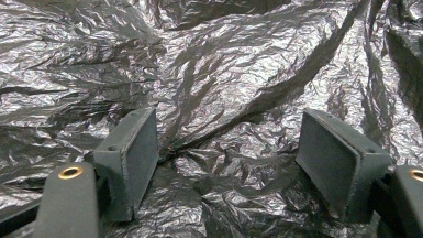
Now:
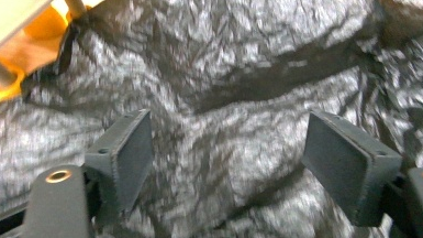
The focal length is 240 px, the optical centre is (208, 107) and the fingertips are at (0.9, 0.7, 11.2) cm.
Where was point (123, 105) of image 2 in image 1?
[92, 8]
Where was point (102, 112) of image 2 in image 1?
[64, 10]
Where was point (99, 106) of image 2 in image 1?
[61, 4]
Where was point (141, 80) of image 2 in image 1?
out of view
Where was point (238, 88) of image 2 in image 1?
out of view
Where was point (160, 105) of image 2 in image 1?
[138, 16]
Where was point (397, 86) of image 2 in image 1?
out of view
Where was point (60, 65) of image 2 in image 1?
out of view
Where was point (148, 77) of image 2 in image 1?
out of view
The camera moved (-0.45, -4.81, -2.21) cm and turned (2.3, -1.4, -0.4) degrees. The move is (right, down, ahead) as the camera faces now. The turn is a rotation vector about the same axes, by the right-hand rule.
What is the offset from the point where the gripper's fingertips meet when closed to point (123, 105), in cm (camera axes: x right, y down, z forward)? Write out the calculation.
In image 1: (92, 8)
Lens distortion: small
Without the rotation = (92, 8) rotated by (-2.3, 1.4, 0.4) degrees = (102, 19)
Parallax in y = 19 − 105 = -86 px
Pixels from centre = 19 − 107 = -88 px
Depth = (focal length × move down − pixels from centre × move ahead) ÷ parallax = (240 × (-4.81) − (-88) × (-2.21)) ÷ (-86) = (-1154.4 − 194.48) ÷ (-86) = -1348.88 ÷ (-86) = 15.7 cm
Right of the camera = (x − centre x) × depth ÷ focal length = (123 − 208) × 15.7 ÷ 240 = -5.6 cm
Down from the camera = (y − centre y) × depth ÷ focal length = (105 − 107) × 15.7 ÷ 240 = -0.1 cm
From the fingertips = (right, down, depth) − fingertips = (-5.6, -0.1, 15.7) − (0.9, 0.7, 11.2) = (-6.5, -0.8, 4.5) cm
If I closed now, would that point be between the fingertips? no
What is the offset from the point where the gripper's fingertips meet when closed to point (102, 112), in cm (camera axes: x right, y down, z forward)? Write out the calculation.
In image 1: (64, 10)
Lens distortion: small
Without the rotation = (64, 10) rotated by (-2.3, 1.4, 0.4) degrees = (75, 21)
Parallax in y = 21 − 112 = -91 px
Pixels from centre = 21 − 107 = -86 px
Depth = (focal length × move down − pixels from centre × move ahead) ÷ parallax = (240 × (-4.81) − (-86) × (-2.21)) ÷ (-91) = (-1154.4 − 190.06) ÷ (-91) = -1344.46 ÷ (-91) = 14.8 cm
Right of the camera = (x − centre x) × depth ÷ focal length = (102 − 208) × 14.8 ÷ 240 = -6.5 cm
Down from the camera = (y − centre y) × depth ÷ focal length = (112 − 107) × 14.8 ÷ 240 = 0.3 cm
From the fingertips = (right, down, depth) − fingertips = (-6.5, 0.3, 14.8) − (0.9, 0.7, 11.2) = (-7.4, -0.4, 3.6) cm
If I closed now, would that point be between the fingertips? no
